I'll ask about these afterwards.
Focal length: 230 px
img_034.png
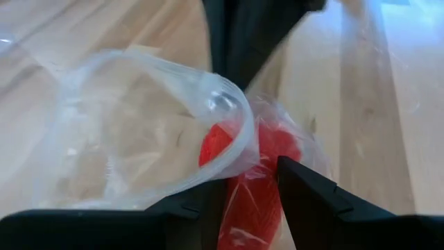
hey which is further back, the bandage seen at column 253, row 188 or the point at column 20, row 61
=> point at column 20, row 61
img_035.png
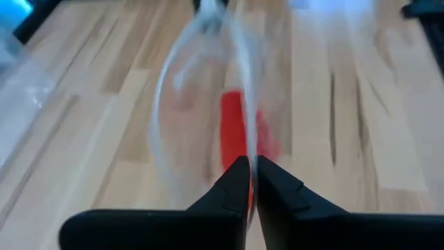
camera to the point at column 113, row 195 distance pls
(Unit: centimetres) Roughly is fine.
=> 27
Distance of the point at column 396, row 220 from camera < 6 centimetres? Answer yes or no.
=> Yes.
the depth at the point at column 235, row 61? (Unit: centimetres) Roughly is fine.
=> 35
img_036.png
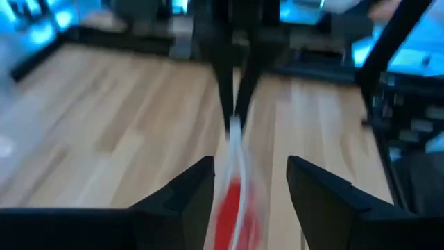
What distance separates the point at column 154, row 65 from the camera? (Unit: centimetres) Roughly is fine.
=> 52
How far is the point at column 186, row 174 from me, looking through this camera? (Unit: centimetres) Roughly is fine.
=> 8
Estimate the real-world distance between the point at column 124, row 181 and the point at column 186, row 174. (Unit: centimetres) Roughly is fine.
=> 30
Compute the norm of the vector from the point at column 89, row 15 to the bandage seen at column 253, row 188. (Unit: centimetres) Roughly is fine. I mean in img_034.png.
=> 30
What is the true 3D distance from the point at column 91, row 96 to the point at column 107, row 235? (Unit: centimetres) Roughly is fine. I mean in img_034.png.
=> 20
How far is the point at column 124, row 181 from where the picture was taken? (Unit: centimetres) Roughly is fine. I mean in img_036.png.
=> 34
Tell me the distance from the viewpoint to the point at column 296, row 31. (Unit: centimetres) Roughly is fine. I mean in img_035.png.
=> 37
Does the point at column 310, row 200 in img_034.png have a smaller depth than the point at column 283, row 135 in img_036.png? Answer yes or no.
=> Yes.
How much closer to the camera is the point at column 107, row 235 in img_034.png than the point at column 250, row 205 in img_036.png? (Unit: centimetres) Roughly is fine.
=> 29
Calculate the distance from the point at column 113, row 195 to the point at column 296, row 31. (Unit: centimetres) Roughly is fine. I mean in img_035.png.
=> 36
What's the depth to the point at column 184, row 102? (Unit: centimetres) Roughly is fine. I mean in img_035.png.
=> 33
